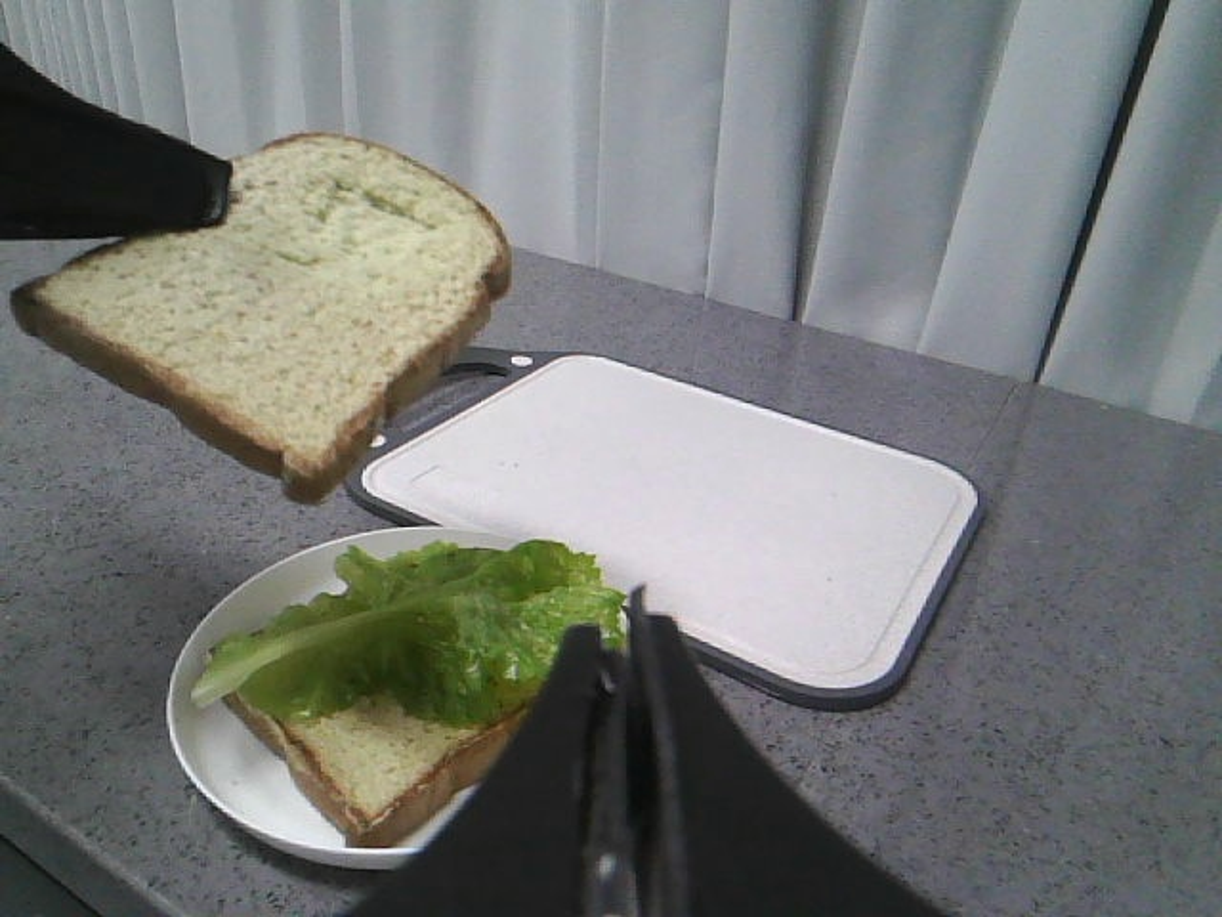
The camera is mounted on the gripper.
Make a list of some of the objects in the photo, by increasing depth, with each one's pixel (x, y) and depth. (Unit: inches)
white plate: [237, 774]; 13.7 in
green lettuce leaf: [453, 635]; 14.3 in
white cutting board: [810, 564]; 19.1 in
white curtain: [938, 178]; 28.2 in

